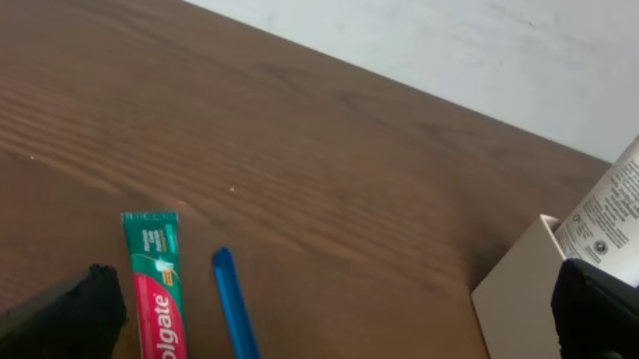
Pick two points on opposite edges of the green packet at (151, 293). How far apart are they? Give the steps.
Physical size: about 2.3 cm
Edge pixels: (136, 295), (180, 292)
Size in the image = sqrt((180 - 136)^2 + (295 - 292)^2) = 44 px
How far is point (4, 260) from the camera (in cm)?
24.5
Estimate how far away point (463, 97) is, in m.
0.646
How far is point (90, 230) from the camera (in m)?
0.278
